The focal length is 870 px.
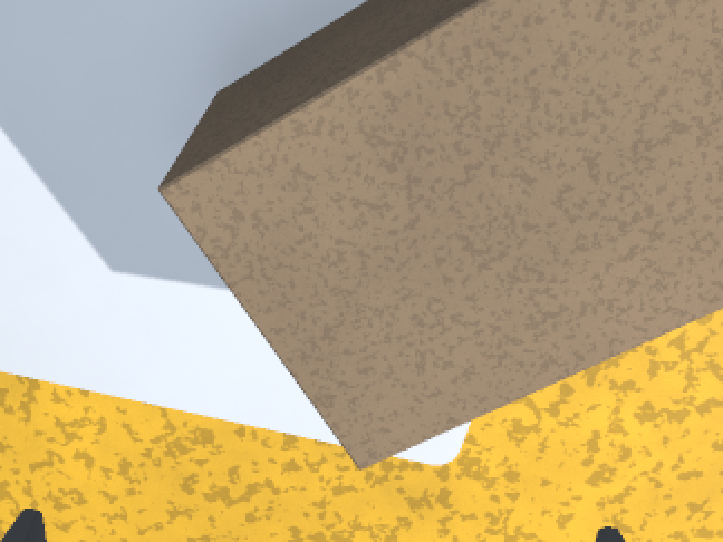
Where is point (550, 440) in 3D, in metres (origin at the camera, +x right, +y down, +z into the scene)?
(0.080, 0.072, 0.373)

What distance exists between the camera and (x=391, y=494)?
1.268 feet

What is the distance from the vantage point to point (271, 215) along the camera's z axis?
0.723ft

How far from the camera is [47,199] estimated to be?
32.5 centimetres

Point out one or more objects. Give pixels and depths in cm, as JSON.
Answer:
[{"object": "box", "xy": [512, 161], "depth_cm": 21.4}]

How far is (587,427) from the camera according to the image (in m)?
0.37

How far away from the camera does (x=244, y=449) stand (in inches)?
14.83

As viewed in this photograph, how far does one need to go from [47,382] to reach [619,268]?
246 mm

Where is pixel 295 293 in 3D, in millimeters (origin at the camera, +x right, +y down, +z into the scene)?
(-17, 6, 230)

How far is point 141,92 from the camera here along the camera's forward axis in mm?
307

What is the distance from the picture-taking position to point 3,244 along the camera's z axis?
13.11 inches

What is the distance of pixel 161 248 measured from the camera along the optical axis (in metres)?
0.33
